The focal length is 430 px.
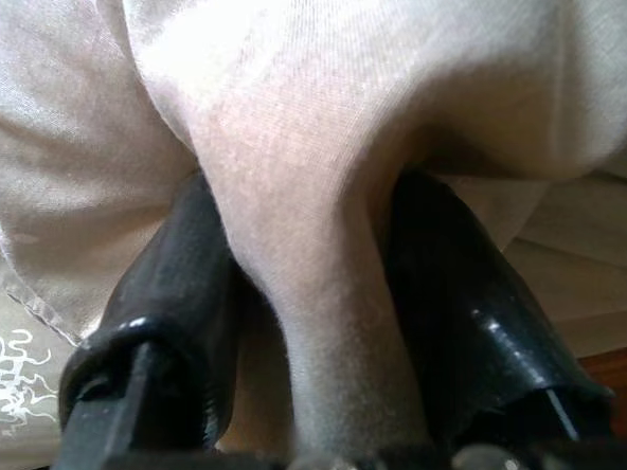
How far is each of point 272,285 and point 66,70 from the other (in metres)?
0.06

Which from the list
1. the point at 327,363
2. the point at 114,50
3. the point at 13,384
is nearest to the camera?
the point at 327,363

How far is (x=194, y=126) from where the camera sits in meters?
0.06

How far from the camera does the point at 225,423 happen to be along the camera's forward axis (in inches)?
2.25

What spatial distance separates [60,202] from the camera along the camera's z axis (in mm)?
86

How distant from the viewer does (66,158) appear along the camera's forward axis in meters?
0.08

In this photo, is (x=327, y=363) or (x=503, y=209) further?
(x=503, y=209)

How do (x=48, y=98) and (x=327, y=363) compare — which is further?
(x=48, y=98)

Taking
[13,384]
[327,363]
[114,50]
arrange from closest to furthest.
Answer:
[327,363] → [114,50] → [13,384]

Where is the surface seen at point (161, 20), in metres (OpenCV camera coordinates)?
(-0.025, -0.035, 0.067)

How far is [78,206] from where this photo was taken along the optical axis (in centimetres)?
8.6

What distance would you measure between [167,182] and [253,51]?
1.47 inches

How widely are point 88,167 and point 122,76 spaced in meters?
0.02

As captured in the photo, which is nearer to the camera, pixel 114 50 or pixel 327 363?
pixel 327 363

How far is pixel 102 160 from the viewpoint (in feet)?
0.27

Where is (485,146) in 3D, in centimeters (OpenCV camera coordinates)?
(2.6, -1.4, 6.5)

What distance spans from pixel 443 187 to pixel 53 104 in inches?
2.89

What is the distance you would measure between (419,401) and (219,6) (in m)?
0.06

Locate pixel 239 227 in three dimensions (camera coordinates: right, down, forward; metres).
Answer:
(-0.010, -0.001, 0.058)

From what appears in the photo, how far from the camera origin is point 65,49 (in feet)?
0.25

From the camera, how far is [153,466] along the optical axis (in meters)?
0.05

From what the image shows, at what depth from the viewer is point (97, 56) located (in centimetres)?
7.7
